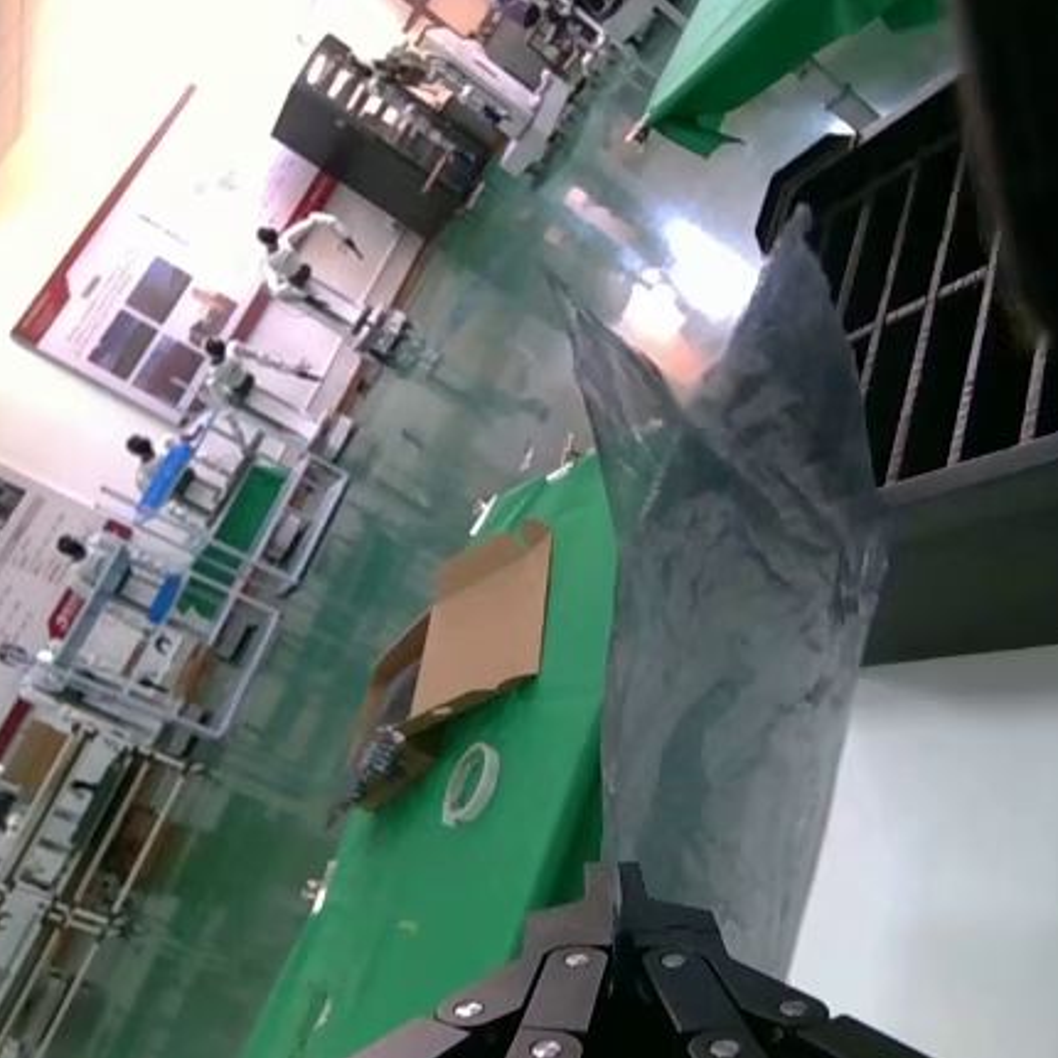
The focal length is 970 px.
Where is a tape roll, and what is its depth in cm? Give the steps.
Pixel: (461, 810)
Opposite edges: (451, 825), (490, 748)
Size in pixels = sqrt((490 - 451)**2 + (825 - 748)**2) = 86 px
Real size ~ 9.5 cm
Distance from the camera = focal length * real size / size in pixels = 970 * 9.5 / 86 = 107.2 cm
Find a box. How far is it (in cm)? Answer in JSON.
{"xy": [476, 643], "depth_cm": 117.4}
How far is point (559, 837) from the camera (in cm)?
88.2
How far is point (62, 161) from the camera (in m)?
7.168
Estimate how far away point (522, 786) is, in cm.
97.2
